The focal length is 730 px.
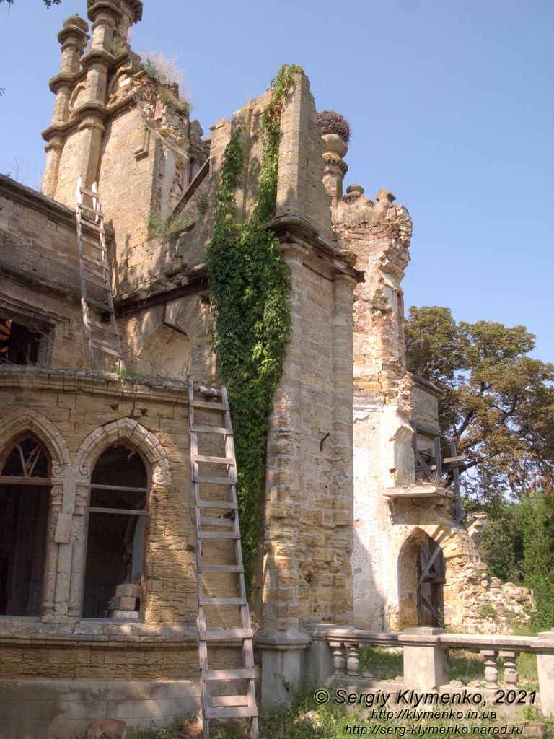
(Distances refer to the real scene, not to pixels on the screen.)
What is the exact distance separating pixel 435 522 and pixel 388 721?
34.3 ft

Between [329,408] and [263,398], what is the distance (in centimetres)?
125

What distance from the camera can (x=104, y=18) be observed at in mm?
15906

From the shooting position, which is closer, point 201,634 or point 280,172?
point 201,634

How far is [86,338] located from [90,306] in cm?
119

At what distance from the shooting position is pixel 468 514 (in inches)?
939

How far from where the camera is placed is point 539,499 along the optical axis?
2089cm

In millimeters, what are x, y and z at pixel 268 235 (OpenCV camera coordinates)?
(-117, -1881, 10250)

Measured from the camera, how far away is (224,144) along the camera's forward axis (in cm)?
1188

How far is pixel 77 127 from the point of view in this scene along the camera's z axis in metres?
15.1

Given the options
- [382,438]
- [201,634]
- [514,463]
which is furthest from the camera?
[514,463]

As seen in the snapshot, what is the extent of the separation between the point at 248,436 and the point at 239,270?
2439 millimetres

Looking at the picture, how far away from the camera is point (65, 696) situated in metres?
7.47

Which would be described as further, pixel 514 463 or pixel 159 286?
pixel 514 463

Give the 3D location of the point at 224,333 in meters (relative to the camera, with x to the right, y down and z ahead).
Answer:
(-0.73, -0.51, 10.20)

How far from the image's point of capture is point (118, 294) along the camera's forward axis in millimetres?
12469

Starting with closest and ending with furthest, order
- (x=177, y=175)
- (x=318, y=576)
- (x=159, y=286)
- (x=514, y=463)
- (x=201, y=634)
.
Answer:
1. (x=201, y=634)
2. (x=318, y=576)
3. (x=159, y=286)
4. (x=177, y=175)
5. (x=514, y=463)

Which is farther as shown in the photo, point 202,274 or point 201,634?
point 202,274

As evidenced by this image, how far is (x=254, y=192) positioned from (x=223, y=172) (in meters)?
0.75

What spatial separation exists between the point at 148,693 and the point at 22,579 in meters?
5.01

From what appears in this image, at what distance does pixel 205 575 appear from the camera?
8594mm

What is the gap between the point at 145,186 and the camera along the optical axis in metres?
13.4

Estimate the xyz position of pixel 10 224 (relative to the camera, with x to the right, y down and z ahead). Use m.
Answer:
(-4.39, -2.40, 12.02)
